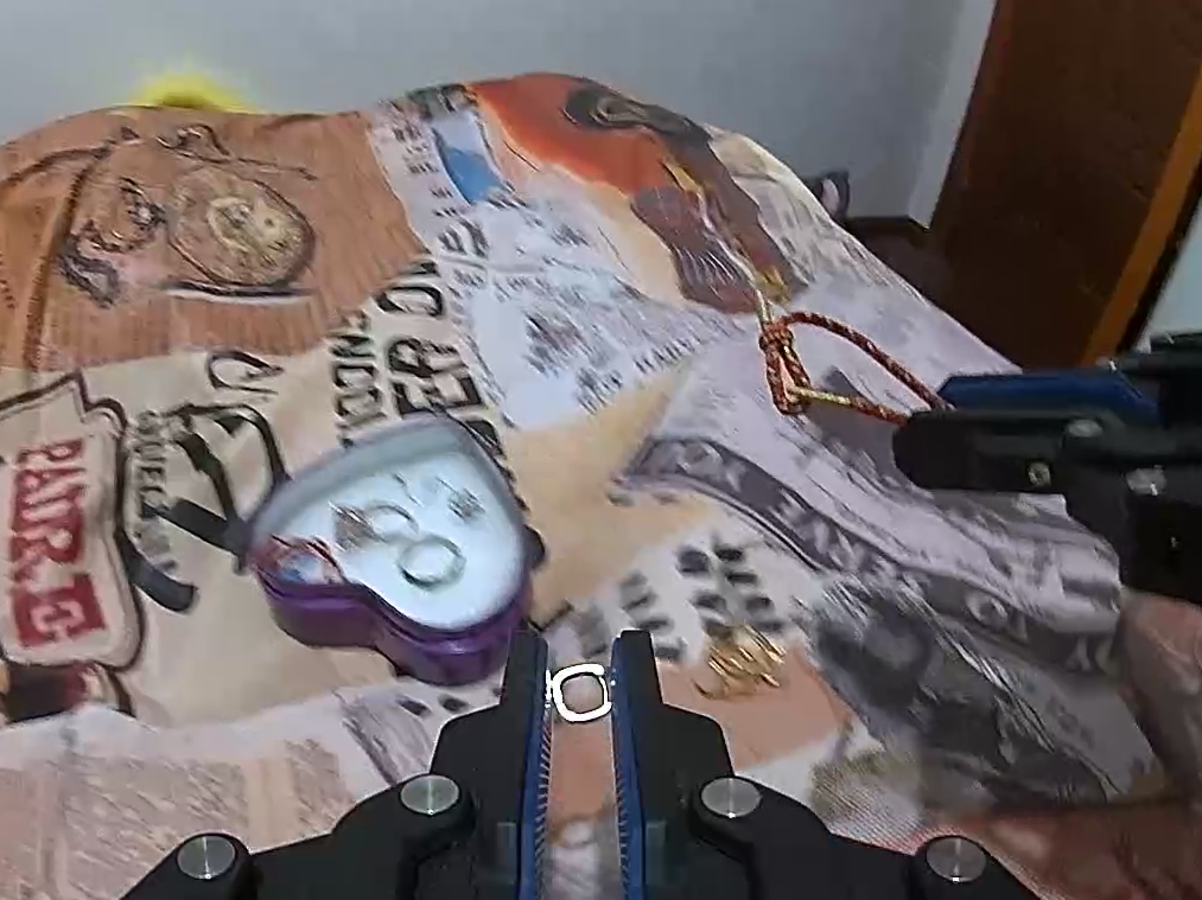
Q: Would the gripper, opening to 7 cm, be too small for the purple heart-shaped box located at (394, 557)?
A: yes
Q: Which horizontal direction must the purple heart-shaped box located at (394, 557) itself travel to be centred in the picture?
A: right
